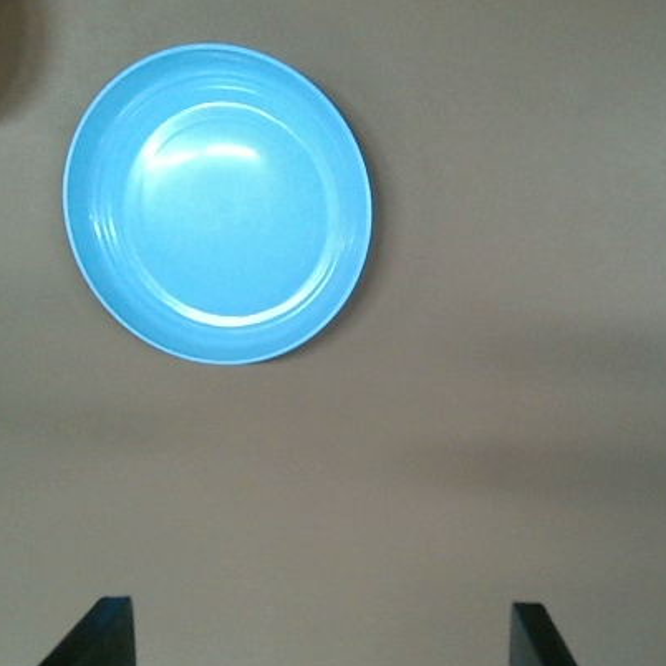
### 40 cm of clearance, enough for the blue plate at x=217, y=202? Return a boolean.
True

